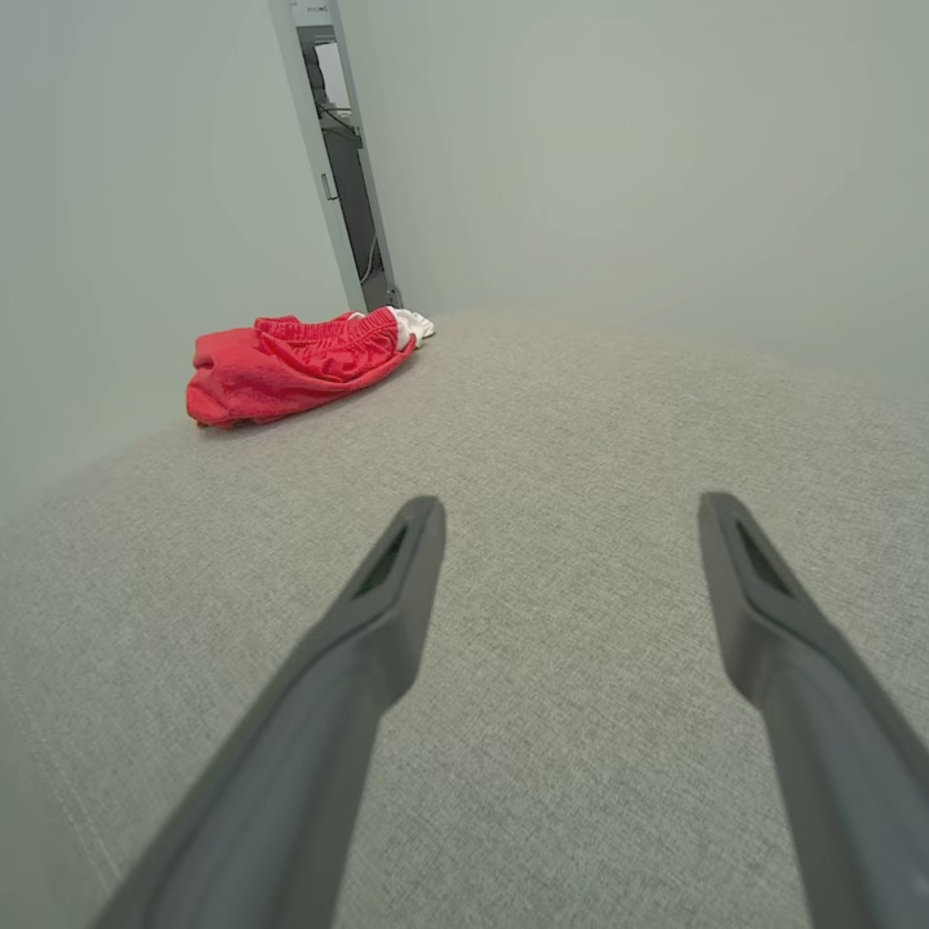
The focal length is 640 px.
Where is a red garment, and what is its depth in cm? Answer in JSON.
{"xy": [281, 365], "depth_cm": 44.1}
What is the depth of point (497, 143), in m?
0.946
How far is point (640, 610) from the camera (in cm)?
26.3
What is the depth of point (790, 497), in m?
0.313
